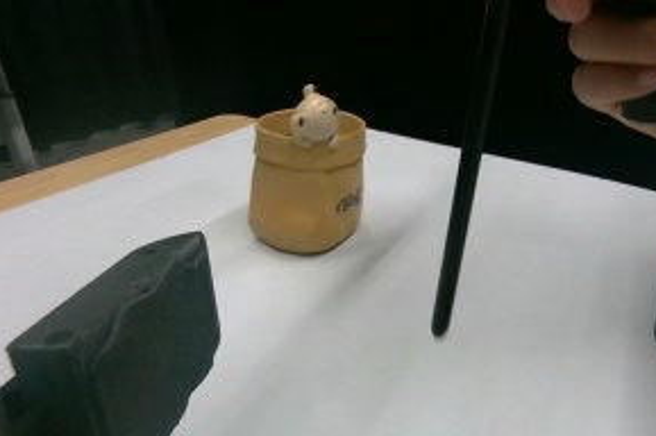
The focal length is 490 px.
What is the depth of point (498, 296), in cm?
31.0
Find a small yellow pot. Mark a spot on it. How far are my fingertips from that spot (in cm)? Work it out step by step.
Where the fingertips would meet: at (446, 300), depth ≈ 11.2 cm
Small yellow pot: at (307, 180), depth ≈ 30.4 cm
Forward = object depth − fingertip depth = 30.4 − 11.2 = 19.2 cm
Right of the fingertips ≈ -6.7 cm
Down from the fingertips ≈ -6.3 cm
Distance = √(forward² + right² + down²) = √(19.2² + (-6.7)² + (-6.3)²) = 21.3 cm
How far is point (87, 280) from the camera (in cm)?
28.8
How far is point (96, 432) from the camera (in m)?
0.062
